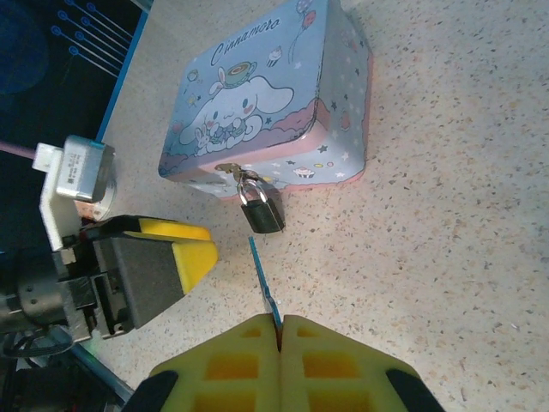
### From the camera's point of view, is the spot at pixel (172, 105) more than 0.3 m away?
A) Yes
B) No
A

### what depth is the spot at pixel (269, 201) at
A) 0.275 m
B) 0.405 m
A

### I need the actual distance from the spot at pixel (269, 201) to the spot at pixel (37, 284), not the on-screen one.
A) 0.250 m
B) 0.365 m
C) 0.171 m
C

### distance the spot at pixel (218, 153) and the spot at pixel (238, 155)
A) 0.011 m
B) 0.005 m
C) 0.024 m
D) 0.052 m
C

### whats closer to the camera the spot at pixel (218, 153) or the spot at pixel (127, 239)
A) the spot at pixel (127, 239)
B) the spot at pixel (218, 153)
A

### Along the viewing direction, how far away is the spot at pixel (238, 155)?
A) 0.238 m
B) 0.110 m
A

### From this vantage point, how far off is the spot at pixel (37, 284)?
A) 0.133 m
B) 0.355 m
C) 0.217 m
C

